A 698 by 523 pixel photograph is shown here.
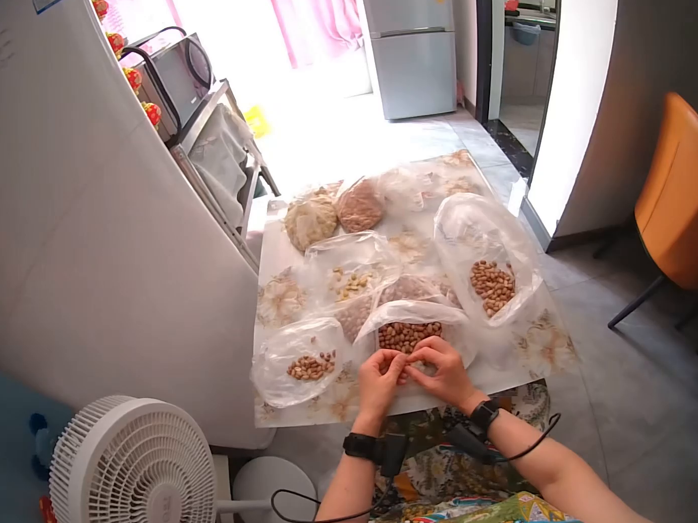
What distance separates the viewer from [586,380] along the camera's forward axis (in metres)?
0.848

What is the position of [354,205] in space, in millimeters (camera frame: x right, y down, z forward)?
(11, -129, 708)

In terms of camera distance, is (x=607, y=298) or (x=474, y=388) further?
(x=607, y=298)

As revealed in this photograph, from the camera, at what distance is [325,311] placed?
1.872 ft

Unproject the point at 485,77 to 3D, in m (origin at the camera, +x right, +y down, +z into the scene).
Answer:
(0.825, -1.167, 1.551)

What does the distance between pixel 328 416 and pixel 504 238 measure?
493 mm

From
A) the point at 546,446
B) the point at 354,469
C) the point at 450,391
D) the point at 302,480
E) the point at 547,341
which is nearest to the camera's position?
the point at 546,446

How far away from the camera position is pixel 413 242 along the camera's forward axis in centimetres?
66.2

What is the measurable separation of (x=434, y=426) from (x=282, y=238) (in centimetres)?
55.1

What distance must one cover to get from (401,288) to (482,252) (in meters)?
0.202

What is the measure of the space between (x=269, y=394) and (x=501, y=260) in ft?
1.720

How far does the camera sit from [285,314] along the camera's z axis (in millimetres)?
626

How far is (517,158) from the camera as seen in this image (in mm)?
1562

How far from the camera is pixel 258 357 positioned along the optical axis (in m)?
0.497

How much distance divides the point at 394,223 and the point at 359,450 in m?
0.490

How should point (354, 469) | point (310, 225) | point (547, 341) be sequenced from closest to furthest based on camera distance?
1. point (354, 469)
2. point (547, 341)
3. point (310, 225)

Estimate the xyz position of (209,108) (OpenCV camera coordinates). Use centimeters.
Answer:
(-47.7, -51.7, 88.1)

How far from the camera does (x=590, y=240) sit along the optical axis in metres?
1.094

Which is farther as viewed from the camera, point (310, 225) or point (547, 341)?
point (310, 225)

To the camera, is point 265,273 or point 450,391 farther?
point 265,273

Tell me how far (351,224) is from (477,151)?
4.196 feet

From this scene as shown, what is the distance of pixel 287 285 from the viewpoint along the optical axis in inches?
26.70

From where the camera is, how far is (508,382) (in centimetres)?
45.7
